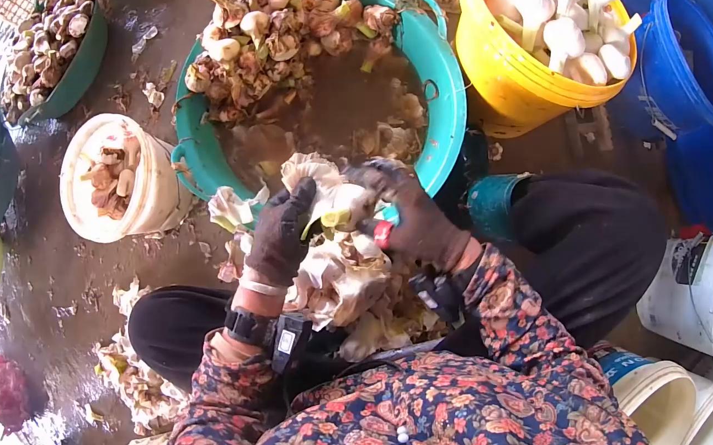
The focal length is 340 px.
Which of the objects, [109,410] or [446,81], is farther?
[109,410]

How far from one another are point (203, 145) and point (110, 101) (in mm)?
501

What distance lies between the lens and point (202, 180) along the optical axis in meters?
0.559

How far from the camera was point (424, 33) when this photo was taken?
22.39 inches

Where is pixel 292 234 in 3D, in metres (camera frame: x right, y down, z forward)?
(-0.070, 0.014, 0.370)

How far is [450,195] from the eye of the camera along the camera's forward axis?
2.108 feet

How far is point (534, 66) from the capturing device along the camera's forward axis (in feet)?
1.202

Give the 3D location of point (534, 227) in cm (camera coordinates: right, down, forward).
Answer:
(24.8, 0.7, 43.0)

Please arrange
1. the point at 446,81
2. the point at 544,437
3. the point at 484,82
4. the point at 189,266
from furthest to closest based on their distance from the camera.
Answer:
1. the point at 189,266
2. the point at 446,81
3. the point at 484,82
4. the point at 544,437

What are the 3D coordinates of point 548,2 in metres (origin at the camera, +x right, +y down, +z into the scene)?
(0.255, -0.284, 0.323)

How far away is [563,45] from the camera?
342 millimetres

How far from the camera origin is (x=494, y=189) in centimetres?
50.0

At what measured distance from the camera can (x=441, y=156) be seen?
581 mm

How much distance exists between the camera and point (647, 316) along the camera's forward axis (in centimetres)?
62.3

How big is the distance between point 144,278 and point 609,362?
108.8cm

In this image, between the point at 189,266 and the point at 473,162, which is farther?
the point at 189,266

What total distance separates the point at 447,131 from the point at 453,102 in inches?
2.12

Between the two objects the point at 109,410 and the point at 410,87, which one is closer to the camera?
the point at 410,87

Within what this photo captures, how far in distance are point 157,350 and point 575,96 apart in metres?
0.675

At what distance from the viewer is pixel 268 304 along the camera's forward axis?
0.365 m

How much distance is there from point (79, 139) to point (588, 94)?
92.7 cm

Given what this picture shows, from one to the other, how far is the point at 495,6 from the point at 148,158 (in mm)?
622

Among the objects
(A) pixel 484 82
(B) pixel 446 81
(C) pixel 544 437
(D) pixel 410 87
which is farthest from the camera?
(D) pixel 410 87
